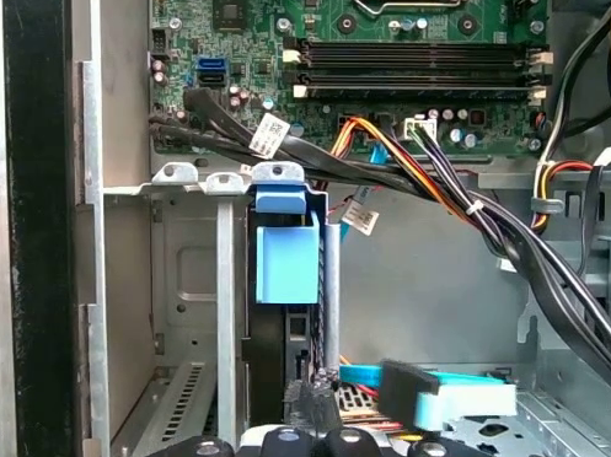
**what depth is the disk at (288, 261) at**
Approximately 16.5 centimeters.

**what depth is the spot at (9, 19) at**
Approximately 13.5 centimeters.

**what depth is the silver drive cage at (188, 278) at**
Approximately 31.7 centimeters.

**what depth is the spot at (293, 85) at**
Approximately 28.6 centimeters.

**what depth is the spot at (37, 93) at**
Approximately 13.8 centimeters.

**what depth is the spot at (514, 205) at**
Approximately 32.6 centimeters.

